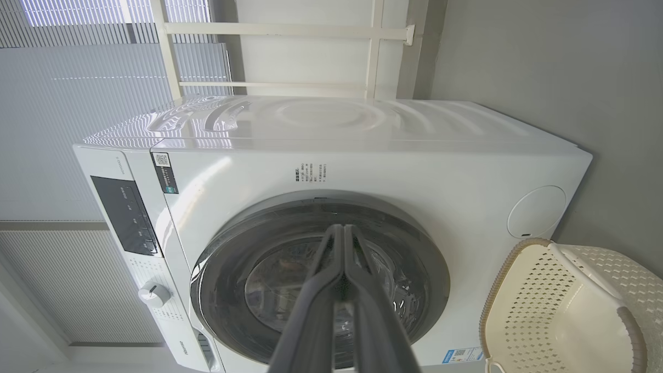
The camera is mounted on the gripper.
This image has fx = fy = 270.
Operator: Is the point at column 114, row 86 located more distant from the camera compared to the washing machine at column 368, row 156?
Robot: Yes.
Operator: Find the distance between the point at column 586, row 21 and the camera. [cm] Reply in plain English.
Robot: Measured from the camera, the point at column 586, row 21 is 41.5 cm away.
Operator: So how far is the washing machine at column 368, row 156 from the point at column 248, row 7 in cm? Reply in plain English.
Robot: Straight-line distance, the washing machine at column 368, row 156 to the point at column 248, row 7: 90.0 cm.
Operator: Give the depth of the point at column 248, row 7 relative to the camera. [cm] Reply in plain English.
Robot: Relative to the camera, the point at column 248, row 7 sits at a depth of 95.5 cm.
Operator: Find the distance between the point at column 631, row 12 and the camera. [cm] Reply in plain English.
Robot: The distance from the camera to the point at column 631, row 12 is 34.4 cm.
